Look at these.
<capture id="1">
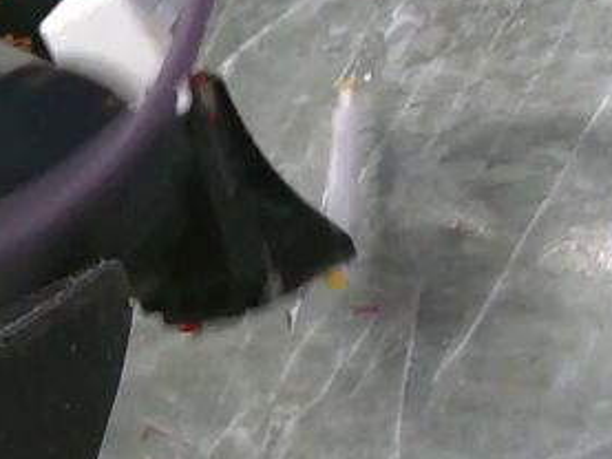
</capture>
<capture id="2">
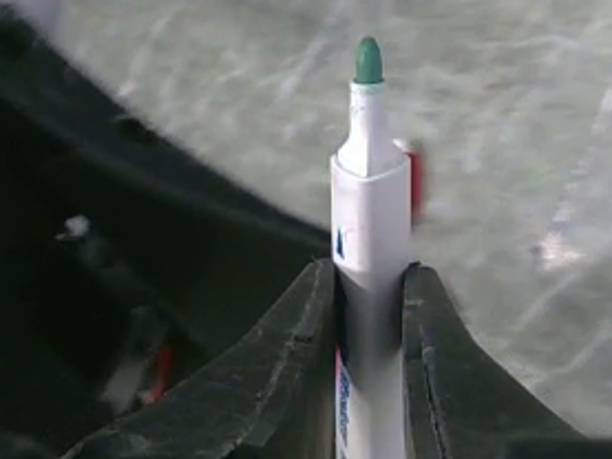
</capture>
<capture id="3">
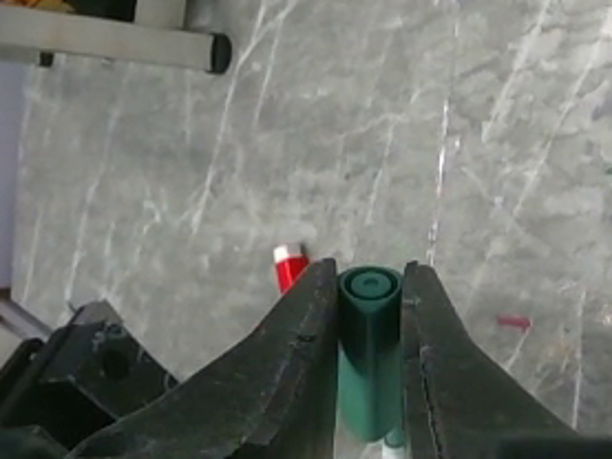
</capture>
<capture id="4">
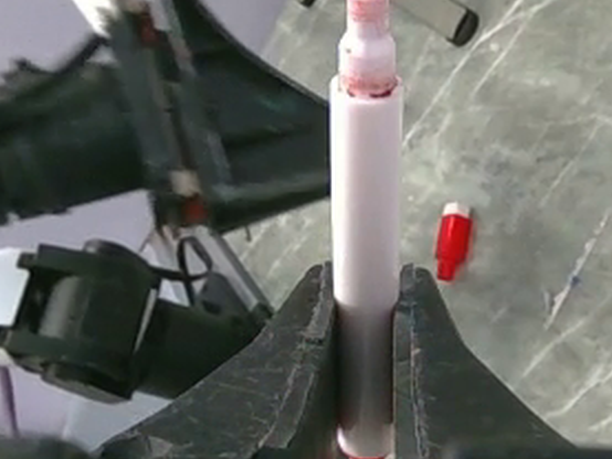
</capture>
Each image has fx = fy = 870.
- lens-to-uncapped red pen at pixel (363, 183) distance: 111 millimetres
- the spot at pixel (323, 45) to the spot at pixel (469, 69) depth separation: 193 millimetres
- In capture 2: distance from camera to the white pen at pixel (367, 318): 143 millimetres
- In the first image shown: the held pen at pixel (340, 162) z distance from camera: 476 millimetres
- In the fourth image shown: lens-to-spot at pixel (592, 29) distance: 410 millimetres
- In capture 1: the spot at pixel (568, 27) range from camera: 401 millimetres
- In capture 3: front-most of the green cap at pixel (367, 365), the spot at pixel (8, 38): the green cap at pixel (367, 365)
